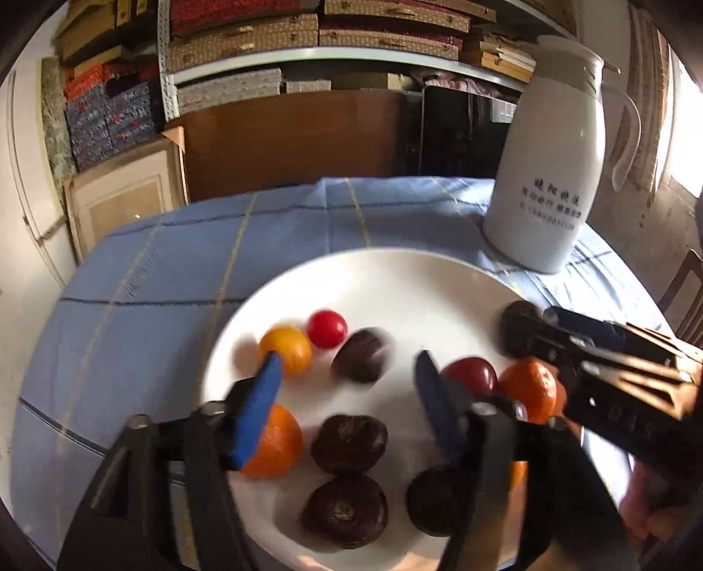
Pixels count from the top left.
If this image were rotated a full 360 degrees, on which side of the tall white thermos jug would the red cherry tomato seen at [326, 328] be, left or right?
left
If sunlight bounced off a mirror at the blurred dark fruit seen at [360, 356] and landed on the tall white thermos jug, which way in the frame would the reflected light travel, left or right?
right
